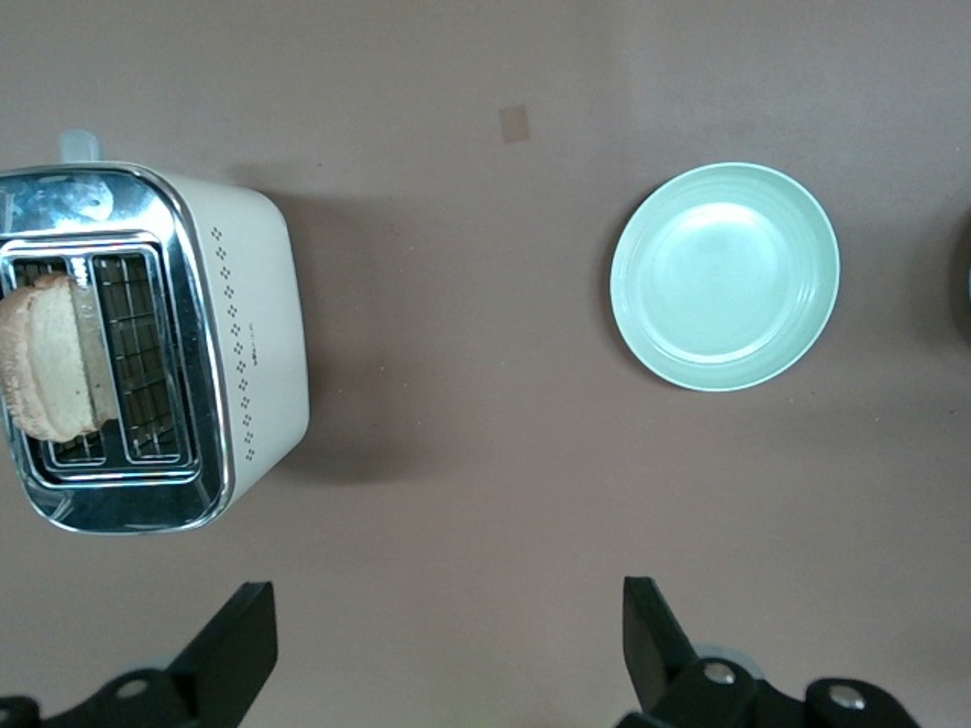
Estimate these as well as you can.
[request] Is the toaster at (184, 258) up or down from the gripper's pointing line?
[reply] up
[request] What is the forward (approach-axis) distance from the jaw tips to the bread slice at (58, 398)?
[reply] ~19.2cm
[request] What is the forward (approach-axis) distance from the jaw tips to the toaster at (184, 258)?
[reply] ~21.0cm
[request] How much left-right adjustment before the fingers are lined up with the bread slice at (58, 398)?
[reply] left 25.2cm
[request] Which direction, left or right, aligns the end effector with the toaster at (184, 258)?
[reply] left
